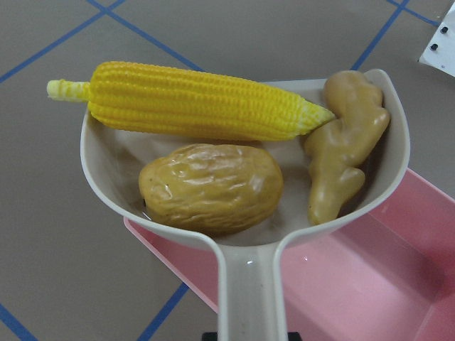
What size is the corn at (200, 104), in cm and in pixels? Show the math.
Actual span ~ 18.4 cm
Edges: (48, 87), (330, 120)
Apparent span = sqrt((330 - 48)**2 + (120 - 87)**2) = 284 px
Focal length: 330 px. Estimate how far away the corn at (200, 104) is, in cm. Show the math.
Distance from the camera = focal length * actual span / apparent span = 330 * 18.4 / 284 = 21.4 cm
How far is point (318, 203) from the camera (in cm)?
21.2
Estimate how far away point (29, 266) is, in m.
0.366
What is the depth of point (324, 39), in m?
0.577
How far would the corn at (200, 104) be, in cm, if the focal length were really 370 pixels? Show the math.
Distance from the camera = focal length * actual span / apparent span = 370 * 18.4 / 284 = 24.0 cm
